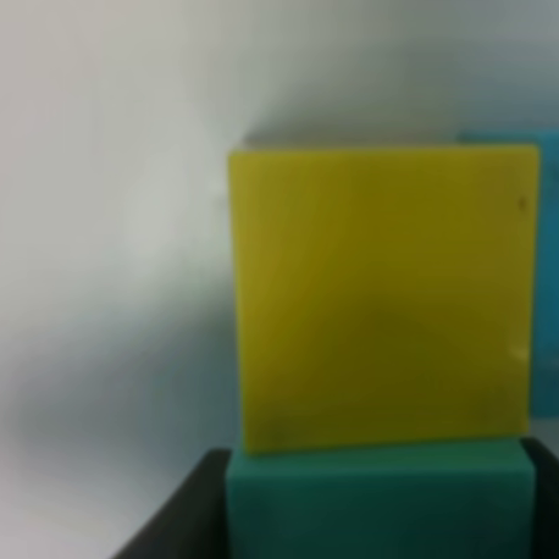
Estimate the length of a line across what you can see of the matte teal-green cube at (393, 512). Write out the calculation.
True size ≈ 4.6 cm
Edge pixels: (227, 512), (533, 512)
Apparent size = 533 - 227 = 306 px
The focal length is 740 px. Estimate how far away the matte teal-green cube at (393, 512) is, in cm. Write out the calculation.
Depth = focal length × true size / apparent size = 740 × 4.6 / 306 = 11.1 cm
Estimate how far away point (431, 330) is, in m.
0.11
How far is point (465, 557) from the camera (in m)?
0.11
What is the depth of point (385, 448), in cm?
11.5
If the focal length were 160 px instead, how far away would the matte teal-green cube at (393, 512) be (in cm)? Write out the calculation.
Depth = focal length × true size / apparent size = 160 × 4.6 / 306 = 2.4 cm
